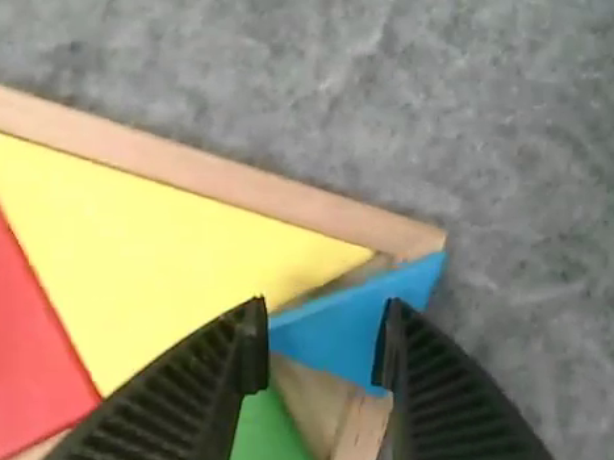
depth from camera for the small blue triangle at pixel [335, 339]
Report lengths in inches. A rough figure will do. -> 5 in
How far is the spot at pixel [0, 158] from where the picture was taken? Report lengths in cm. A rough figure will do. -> 13 cm
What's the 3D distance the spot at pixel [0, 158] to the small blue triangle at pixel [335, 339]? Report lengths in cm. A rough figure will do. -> 8 cm
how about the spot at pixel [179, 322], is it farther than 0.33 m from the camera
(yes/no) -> no
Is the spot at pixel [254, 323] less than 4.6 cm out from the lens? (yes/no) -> no
